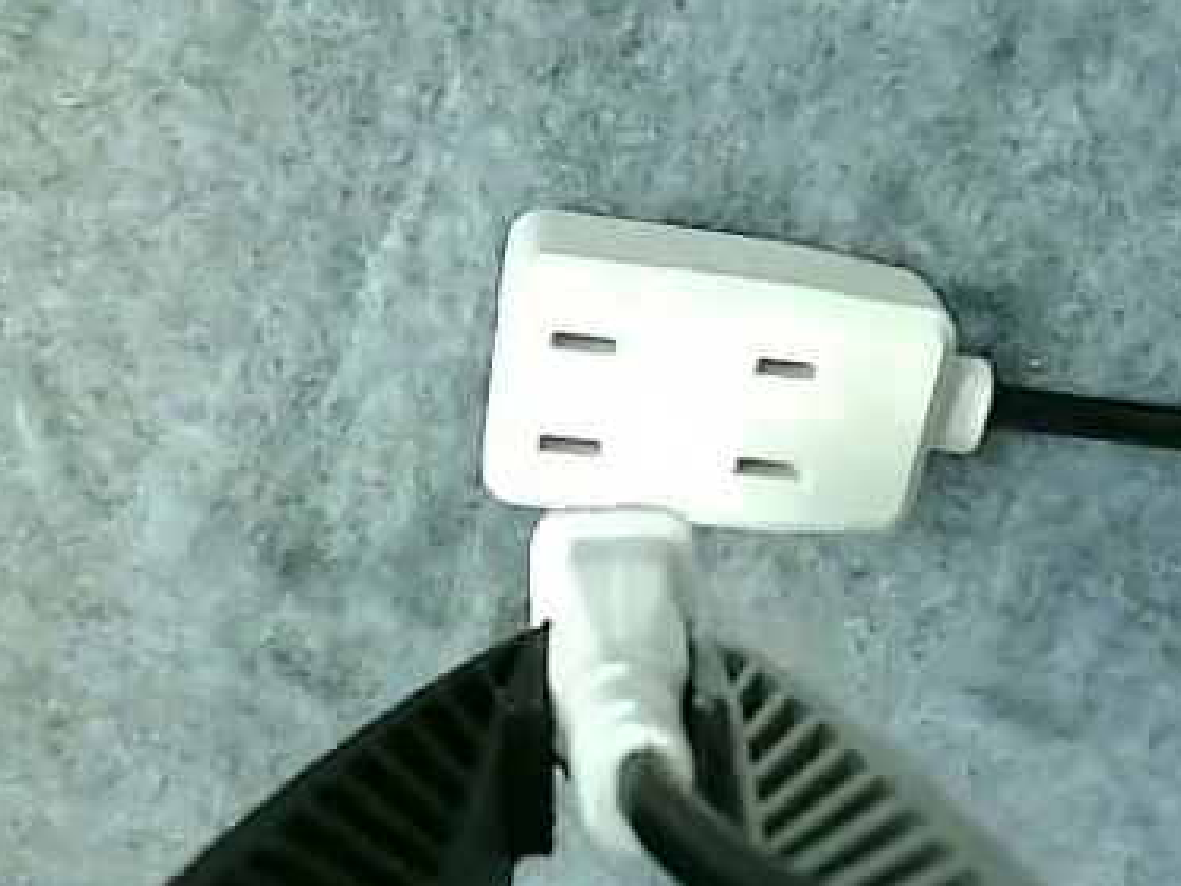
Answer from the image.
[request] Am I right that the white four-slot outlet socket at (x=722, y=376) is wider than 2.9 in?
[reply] No.
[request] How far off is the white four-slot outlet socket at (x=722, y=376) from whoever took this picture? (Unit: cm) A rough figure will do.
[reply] 15 cm.
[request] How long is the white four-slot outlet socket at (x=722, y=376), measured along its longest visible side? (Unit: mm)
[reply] 58 mm.
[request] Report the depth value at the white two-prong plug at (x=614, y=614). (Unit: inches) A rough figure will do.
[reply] 5 in.
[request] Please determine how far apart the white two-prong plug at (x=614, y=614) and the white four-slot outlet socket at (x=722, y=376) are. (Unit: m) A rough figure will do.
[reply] 0.03 m.
